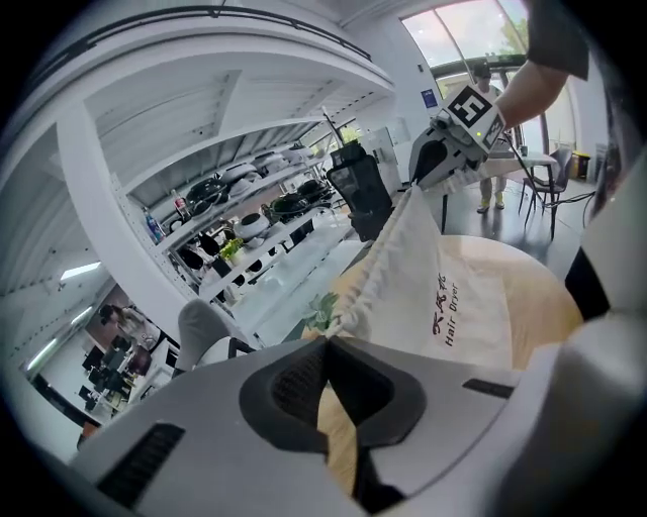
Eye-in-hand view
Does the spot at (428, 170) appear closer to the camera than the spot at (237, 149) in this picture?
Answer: yes
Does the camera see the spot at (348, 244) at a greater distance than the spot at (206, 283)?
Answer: yes
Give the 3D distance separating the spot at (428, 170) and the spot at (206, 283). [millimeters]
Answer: 1483
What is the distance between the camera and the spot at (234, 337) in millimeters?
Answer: 561
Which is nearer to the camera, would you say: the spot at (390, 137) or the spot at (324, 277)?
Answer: spot at (324, 277)
